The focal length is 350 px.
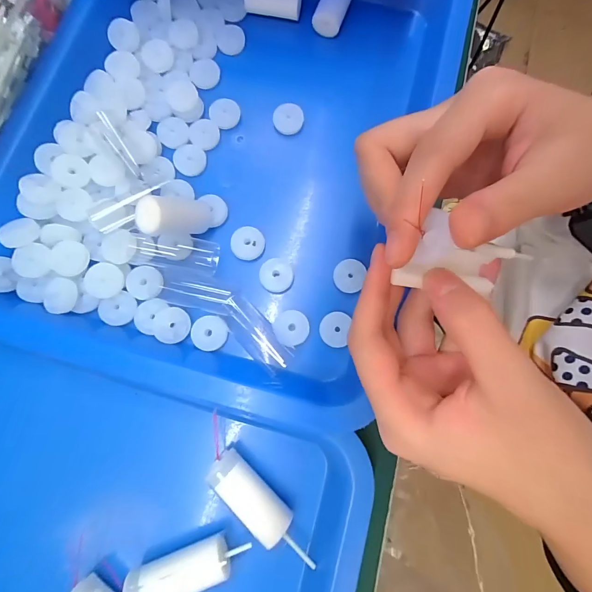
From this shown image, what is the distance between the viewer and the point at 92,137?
22.4cm

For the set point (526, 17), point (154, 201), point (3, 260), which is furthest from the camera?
point (526, 17)

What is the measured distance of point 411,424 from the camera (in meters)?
0.138

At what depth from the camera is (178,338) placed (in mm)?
213

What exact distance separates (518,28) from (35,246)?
166.9cm

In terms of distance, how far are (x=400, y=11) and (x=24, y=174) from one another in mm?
290

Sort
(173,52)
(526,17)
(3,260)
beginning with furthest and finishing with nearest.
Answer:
(526,17) > (173,52) > (3,260)

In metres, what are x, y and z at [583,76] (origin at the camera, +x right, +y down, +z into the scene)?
(1.076, -0.825, 1.247)

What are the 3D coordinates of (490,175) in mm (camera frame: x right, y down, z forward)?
(83, -52, 146)

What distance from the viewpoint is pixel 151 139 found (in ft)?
0.751

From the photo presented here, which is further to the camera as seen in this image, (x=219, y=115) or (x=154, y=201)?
(x=219, y=115)

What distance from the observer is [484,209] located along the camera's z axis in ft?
0.387

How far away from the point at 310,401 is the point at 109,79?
0.248m

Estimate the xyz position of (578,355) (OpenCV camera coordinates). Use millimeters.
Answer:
(215, 44, 270)

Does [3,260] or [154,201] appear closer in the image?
[154,201]

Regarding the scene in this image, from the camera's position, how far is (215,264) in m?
0.224

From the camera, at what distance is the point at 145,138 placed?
0.228 metres

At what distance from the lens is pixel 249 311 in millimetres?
219

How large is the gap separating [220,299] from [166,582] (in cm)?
14.2

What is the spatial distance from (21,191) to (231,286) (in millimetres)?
138

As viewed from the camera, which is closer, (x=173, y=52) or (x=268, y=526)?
(x=268, y=526)

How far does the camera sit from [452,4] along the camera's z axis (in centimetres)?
23.7

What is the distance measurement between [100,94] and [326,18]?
0.547 ft
